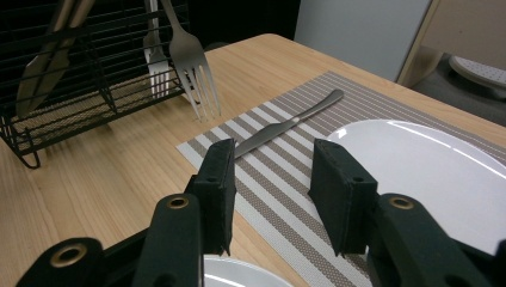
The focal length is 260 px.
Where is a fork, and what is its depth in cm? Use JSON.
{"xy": [185, 47], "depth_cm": 17.9}
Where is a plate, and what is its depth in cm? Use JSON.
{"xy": [426, 165], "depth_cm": 28.0}
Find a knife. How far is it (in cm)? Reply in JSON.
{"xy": [275, 128], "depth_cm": 32.1}
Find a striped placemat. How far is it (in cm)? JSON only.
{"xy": [275, 206], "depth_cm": 24.4}
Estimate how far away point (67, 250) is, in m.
0.055
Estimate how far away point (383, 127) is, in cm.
31.2
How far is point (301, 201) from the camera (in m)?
0.248
